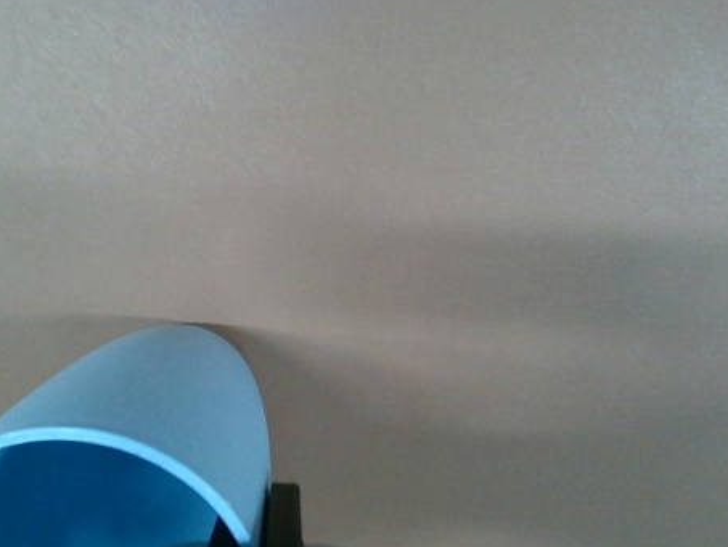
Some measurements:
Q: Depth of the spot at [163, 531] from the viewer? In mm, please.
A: Around 177 mm.
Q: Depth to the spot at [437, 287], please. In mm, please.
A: Approximately 219 mm.
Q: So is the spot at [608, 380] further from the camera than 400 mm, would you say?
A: no
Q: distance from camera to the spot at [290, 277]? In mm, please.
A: The camera is 216 mm from the spot at [290, 277].
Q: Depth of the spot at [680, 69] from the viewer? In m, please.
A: I'd say 0.211 m.
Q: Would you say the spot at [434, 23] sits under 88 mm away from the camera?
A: no
